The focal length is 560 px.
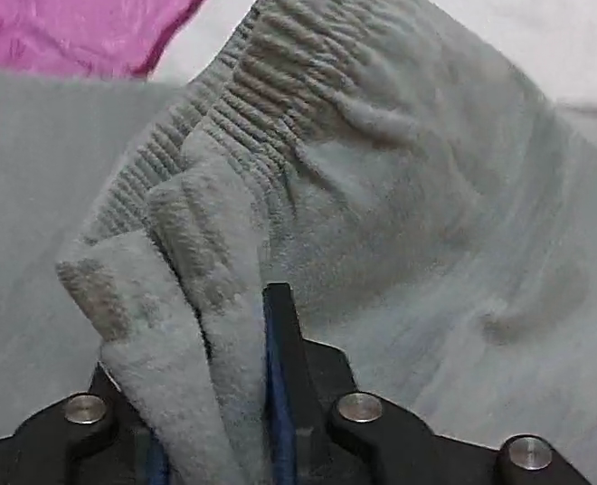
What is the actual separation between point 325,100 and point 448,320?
66 mm

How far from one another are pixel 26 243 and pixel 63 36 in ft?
0.440

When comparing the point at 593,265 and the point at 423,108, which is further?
the point at 593,265

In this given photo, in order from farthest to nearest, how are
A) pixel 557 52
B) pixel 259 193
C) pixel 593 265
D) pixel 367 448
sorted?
pixel 557 52 > pixel 593 265 > pixel 259 193 > pixel 367 448

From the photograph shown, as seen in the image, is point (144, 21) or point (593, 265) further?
point (144, 21)

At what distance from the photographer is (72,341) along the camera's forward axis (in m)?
0.174

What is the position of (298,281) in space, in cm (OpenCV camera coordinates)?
(0.0, 0.9, 13.2)

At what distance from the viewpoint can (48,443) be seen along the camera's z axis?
7.0cm

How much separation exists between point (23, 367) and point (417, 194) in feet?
0.453

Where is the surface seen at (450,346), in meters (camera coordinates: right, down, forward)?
(0.040, 0.028, 0.142)

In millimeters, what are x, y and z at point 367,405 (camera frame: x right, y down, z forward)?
(11, 25, 83)

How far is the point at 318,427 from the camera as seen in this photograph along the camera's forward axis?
0.081 metres

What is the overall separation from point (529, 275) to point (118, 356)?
115 millimetres

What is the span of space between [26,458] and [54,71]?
9.13 inches

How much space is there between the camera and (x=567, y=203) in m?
0.157

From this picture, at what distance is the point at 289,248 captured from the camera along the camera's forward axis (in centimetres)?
13.0

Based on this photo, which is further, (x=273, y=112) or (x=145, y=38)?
(x=145, y=38)

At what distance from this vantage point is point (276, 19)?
0.124 meters

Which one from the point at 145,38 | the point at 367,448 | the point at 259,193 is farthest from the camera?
the point at 145,38

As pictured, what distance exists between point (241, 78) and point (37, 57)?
188 millimetres

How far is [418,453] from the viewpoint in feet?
0.242

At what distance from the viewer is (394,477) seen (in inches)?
2.73

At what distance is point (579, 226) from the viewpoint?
0.513 ft
